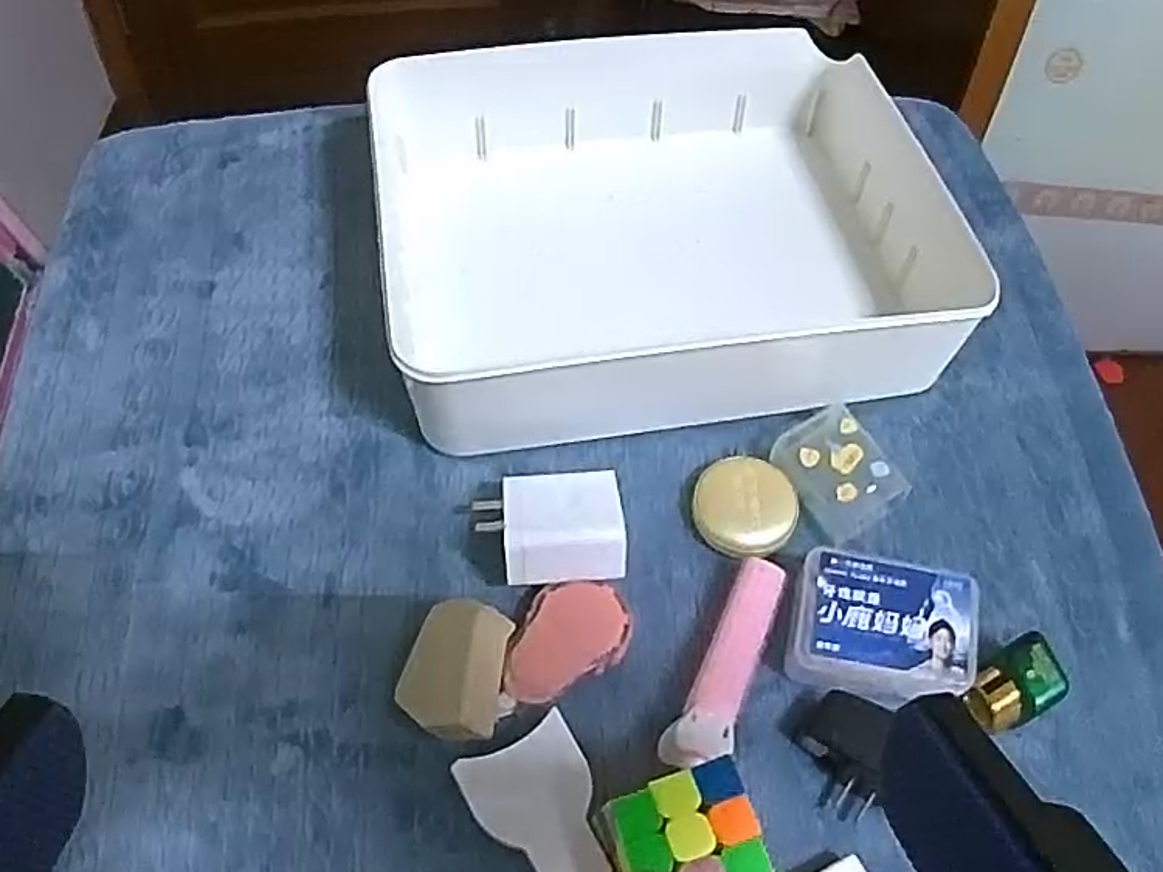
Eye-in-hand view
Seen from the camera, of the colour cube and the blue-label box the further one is the blue-label box.
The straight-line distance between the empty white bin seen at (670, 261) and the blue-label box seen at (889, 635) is 0.264 meters.
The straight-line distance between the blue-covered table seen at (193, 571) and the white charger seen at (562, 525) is 0.186 meters.
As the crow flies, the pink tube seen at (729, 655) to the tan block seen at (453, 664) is 0.122 meters.
